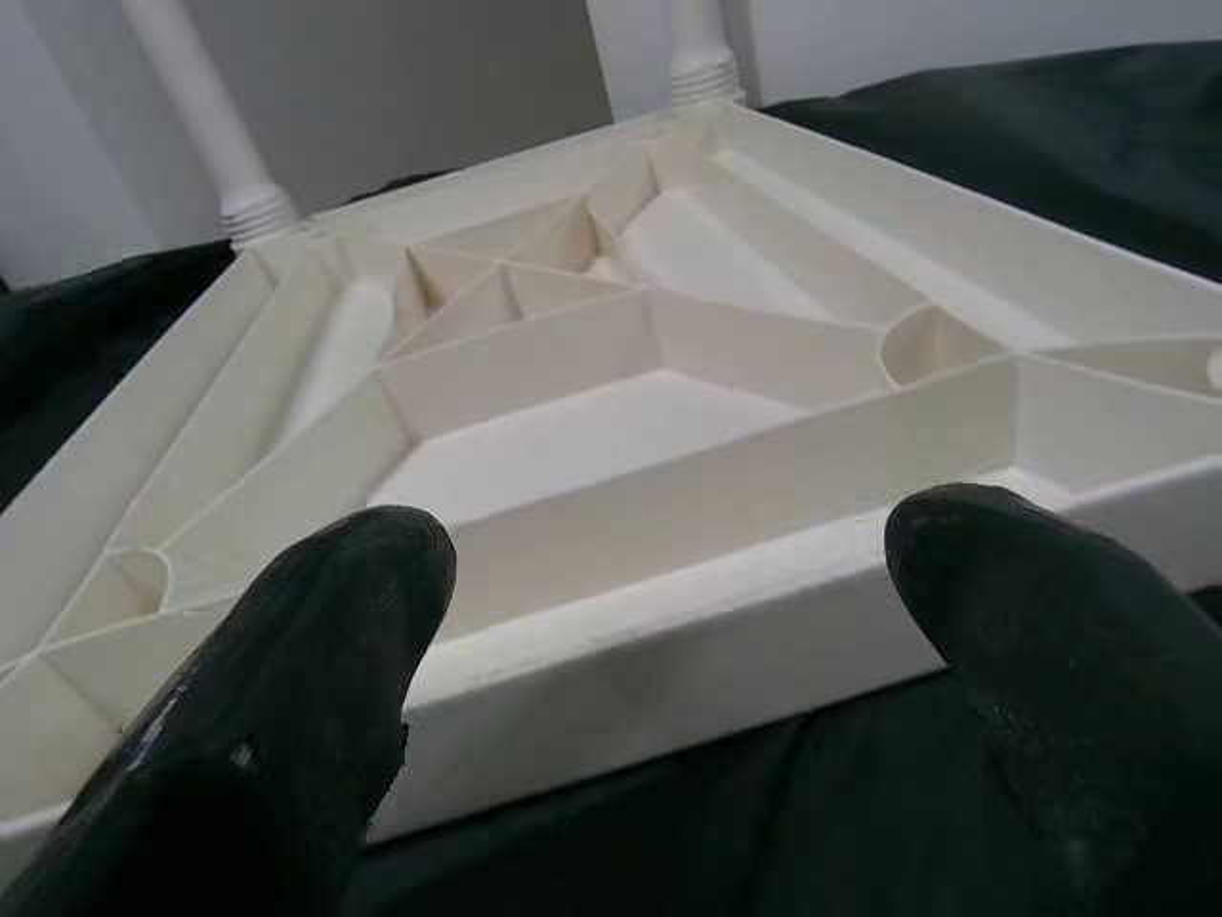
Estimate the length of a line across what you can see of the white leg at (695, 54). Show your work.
Real span ≈ 4.1 cm
Edges: (673, 57), (729, 51)
Span in pixels = √((729 − 673)² + (57 − 51)²) = 56 px
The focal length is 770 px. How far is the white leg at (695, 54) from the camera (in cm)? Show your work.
Distance from the camera = focal length × real span ÷ span in pixels = 770 × 4.1 ÷ 56 = 56.4 cm
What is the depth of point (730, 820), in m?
0.130
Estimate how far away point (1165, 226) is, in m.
0.250
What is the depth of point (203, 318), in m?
0.380
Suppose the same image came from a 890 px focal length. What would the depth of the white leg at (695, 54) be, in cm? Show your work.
Distance from the camera = focal length × real span ÷ span in pixels = 890 × 4.1 ÷ 56 = 65.2 cm
